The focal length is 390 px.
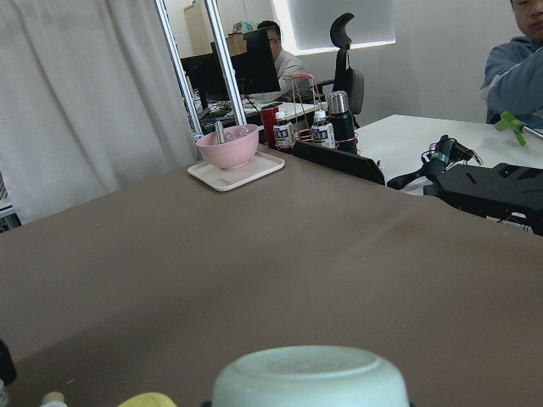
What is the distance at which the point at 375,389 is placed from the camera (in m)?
0.228

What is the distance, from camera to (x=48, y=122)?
165.2 cm

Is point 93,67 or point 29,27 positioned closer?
point 29,27

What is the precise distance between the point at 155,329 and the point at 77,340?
13.0 cm

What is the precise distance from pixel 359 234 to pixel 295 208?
0.636 feet

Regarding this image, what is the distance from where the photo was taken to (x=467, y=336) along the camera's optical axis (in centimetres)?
45.0

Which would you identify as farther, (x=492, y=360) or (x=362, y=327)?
(x=362, y=327)

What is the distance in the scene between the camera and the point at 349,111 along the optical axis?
118.6 cm

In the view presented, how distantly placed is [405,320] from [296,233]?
302 mm

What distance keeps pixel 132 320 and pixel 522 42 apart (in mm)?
1524

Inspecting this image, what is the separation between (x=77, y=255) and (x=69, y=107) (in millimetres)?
1011

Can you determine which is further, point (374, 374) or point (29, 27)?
point (29, 27)

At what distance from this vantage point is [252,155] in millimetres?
1217

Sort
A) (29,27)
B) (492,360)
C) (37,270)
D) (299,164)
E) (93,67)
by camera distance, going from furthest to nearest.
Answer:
(93,67)
(29,27)
(299,164)
(37,270)
(492,360)

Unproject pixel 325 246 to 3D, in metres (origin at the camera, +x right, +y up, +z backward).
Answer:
(0.093, -0.078, -0.691)

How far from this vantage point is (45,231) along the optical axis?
1097mm

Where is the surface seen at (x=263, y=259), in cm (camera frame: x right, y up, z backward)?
(-1.6, -10.3, -69.8)

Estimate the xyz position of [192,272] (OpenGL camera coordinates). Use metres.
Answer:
(-0.146, -0.128, -0.714)

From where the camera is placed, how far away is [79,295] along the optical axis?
73.4 centimetres

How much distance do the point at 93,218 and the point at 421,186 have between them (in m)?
0.894

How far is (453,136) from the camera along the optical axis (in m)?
1.303

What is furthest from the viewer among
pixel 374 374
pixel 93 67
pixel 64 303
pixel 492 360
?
pixel 93 67

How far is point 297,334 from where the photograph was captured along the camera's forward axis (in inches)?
20.27
